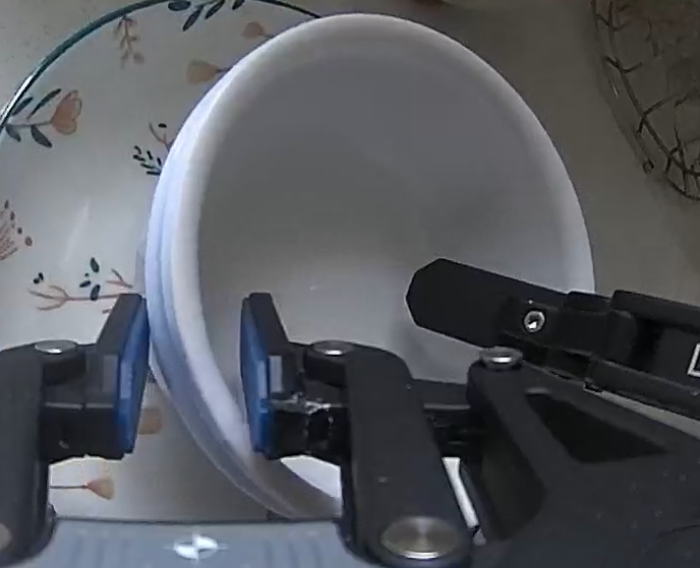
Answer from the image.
Need depth of the spot at pixel (x=140, y=504) from the camera. (in inches) Round it.
7 in

How far off is the spot at pixel (x=112, y=252) from whoever took this picture? (in inches) Round it.
8 in

depth check: the spot at pixel (x=75, y=559) vs the spot at pixel (x=307, y=35), which is farther
The spot at pixel (x=307, y=35)

What distance separates the spot at pixel (x=578, y=333) from the camera? (in inches) Round it.
6 in

